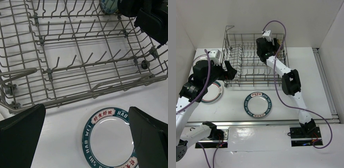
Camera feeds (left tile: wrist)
Operator: Which way, and how far, should the hand shift sideways to be centered on the lettered plate near (x=110, y=141)? Give it in cm. Answer in a sentence.
Robot: For the fingers to line up with the lettered plate near (x=110, y=141), the hand should shift 6.0 cm right.
Operator: Ignoring left-right and up-down, how far ahead of the fingers along the gripper's pointing direction is the lettered plate near (x=110, y=141)? Give it in cm. Answer in a sentence.
Robot: Counting only the direction the gripper points, the lettered plate near (x=110, y=141) is ahead of the jaw tips by 9.9 cm.
